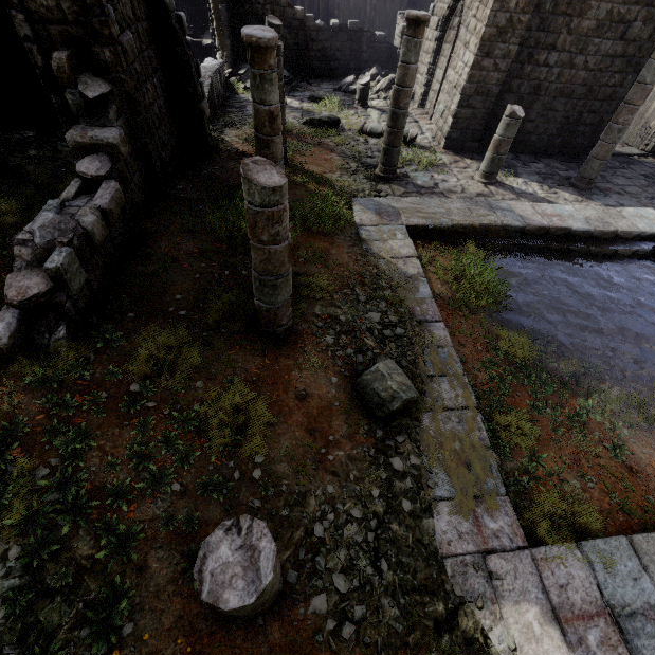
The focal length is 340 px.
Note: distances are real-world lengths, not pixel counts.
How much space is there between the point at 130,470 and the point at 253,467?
1313mm

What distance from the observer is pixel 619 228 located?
30.7 ft

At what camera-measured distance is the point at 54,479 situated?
11.0ft

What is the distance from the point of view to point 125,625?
297cm

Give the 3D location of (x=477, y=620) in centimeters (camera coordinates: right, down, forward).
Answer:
(165, 321, 368)

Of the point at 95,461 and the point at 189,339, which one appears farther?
the point at 189,339

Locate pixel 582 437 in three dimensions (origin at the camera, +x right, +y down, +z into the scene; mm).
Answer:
(4155, 1793, 5468)

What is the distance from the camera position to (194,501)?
3.69 metres

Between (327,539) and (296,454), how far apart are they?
1.01 m

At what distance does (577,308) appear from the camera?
7.91 metres

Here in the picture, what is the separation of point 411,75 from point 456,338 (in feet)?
23.2

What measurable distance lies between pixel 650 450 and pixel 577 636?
3.46m

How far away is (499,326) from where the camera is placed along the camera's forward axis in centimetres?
690

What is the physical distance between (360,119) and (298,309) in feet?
40.7

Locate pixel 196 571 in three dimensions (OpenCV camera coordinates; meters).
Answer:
(-0.88, 1.64, 2.28)

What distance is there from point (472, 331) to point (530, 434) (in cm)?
223

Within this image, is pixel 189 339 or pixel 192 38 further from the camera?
pixel 192 38

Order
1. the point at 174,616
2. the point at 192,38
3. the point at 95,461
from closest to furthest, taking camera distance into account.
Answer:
1. the point at 174,616
2. the point at 95,461
3. the point at 192,38

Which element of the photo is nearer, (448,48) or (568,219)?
(568,219)

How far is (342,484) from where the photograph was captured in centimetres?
429

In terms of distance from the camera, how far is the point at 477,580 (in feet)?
12.8

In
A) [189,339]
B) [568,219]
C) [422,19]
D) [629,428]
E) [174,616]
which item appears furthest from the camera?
[568,219]

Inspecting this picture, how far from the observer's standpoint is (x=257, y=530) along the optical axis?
2.50 m
